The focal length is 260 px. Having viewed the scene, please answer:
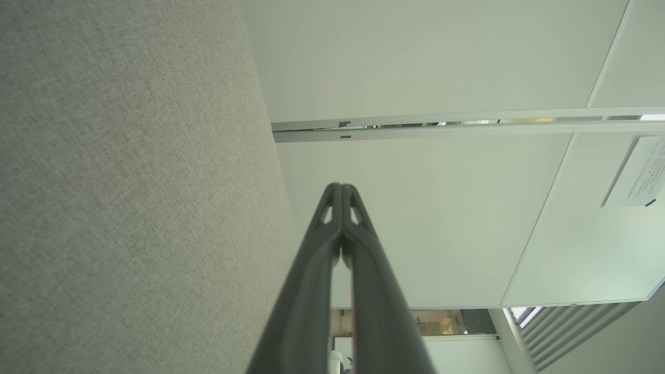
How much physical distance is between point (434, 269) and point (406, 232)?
243 mm

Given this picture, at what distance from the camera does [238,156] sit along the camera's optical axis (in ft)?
1.010

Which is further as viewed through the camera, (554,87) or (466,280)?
(466,280)

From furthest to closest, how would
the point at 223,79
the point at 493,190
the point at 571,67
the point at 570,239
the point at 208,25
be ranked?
the point at 570,239 > the point at 493,190 > the point at 571,67 > the point at 223,79 > the point at 208,25

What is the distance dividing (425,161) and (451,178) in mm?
90

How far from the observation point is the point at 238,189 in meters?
0.305

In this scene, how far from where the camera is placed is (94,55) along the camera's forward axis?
0.455 feet

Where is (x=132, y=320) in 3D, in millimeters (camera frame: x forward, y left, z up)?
(164, 134, -95)

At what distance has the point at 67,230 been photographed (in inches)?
5.03

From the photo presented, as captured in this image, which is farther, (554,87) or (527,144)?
(527,144)

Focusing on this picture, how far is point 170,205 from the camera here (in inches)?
7.78

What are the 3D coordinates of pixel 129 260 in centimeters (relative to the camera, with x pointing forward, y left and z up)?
(16.3, 13.3, -5.4)

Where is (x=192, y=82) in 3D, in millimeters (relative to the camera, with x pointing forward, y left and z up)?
(224, 125, 86)

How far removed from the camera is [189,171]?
0.718 feet

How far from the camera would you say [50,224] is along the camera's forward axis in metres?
0.120

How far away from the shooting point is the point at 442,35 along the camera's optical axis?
50.5cm

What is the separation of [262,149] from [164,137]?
197 mm

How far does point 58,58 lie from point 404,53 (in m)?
0.540

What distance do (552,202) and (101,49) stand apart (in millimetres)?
951

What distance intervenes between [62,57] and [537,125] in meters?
0.763

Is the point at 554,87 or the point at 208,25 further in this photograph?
the point at 554,87

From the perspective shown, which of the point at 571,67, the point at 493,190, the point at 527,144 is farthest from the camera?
the point at 493,190

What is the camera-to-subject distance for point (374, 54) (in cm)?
55.0
